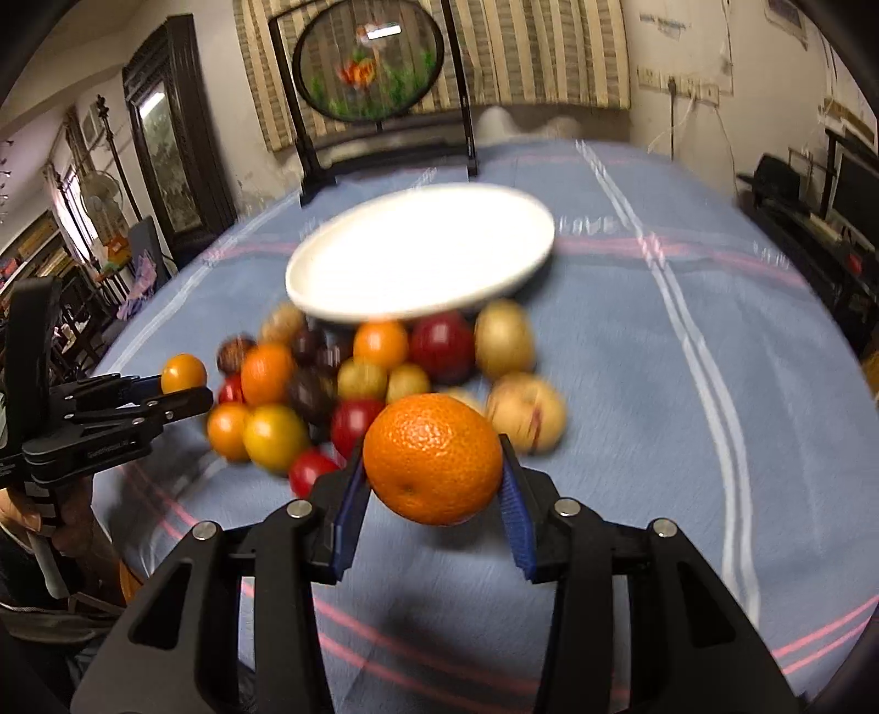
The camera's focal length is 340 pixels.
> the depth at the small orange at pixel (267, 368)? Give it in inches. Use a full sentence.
The small orange at pixel (267, 368) appears at a camera distance of 7.6 inches.
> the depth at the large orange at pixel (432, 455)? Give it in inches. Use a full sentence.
The large orange at pixel (432, 455) appears at a camera distance of 3.5 inches.
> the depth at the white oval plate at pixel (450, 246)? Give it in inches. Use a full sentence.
The white oval plate at pixel (450, 246) appears at a camera distance of 12.8 inches.
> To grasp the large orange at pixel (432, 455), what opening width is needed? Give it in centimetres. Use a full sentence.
The large orange at pixel (432, 455) is approximately 4.3 centimetres in width.
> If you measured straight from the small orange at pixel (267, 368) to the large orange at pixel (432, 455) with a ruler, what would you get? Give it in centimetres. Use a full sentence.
Measured in 3D, the distance from the small orange at pixel (267, 368) to the large orange at pixel (432, 455) is 14.8 centimetres.
